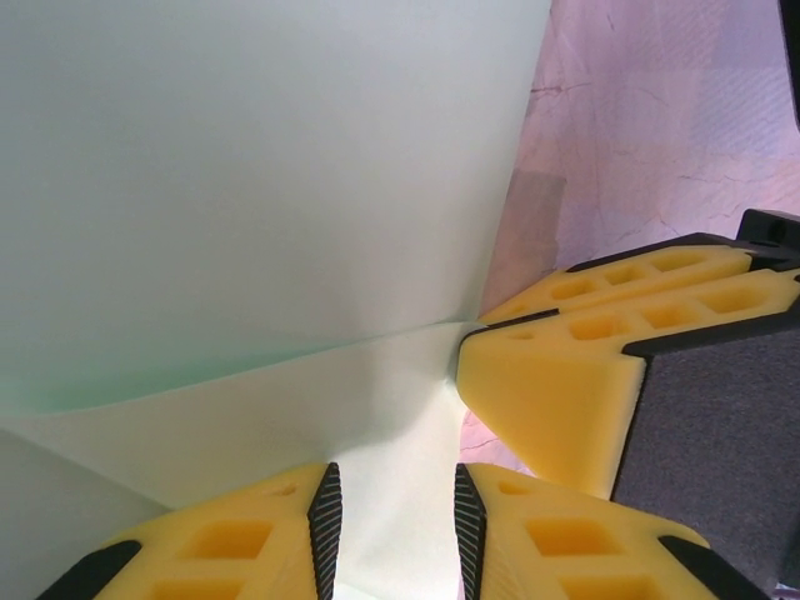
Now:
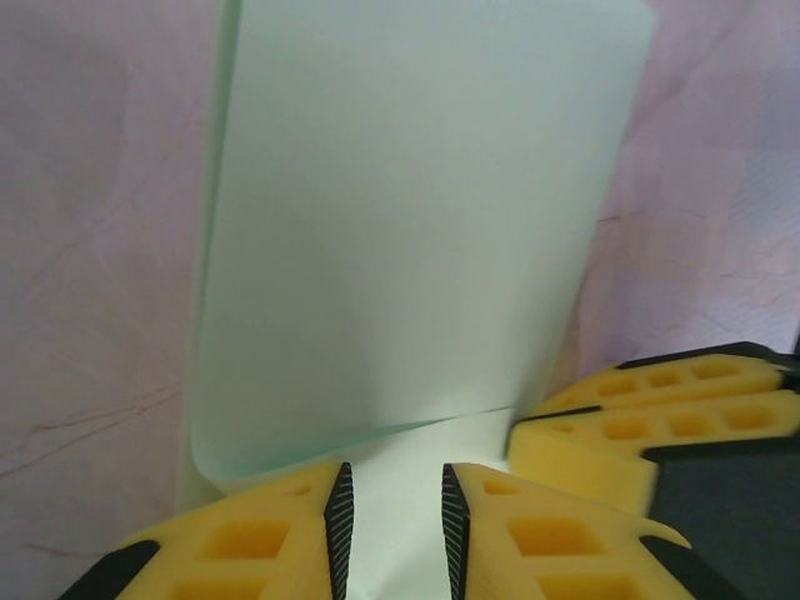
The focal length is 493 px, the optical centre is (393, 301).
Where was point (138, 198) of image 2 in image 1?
out of view
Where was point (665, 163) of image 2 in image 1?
[618, 24]
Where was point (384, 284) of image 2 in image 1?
[227, 150]
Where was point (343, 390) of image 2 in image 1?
[184, 302]
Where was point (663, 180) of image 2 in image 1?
[615, 47]
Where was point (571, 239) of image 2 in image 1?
[502, 112]
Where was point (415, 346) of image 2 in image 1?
[291, 243]
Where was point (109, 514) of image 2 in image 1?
out of view
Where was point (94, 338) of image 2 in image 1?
out of view
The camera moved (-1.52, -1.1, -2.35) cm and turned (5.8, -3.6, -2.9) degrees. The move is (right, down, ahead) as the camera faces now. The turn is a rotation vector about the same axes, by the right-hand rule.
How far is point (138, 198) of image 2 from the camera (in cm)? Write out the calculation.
Match in image 1: out of view, so can't triangulate
Depth ≈ 6.3 cm
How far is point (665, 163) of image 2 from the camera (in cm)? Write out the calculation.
Match in image 1: (618, 24)
Lens distortion: small
Without the rotation = (618, 24) rotated by (-5.8, 3.6, 2.9) degrees = (657, 91)
Parallax in y = 91 - 163 = -72 px
Pixels from centre = 91 - 301 = -210 px
Depth = (focal length · move down - pixels from centre · move ahead) / parallax = (493 · (-1.1) - (-210) · (-2.35)) / (-72) = (-542.3 - 493.5) / (-72) = -1035.8 / (-72) = 14.4 cm
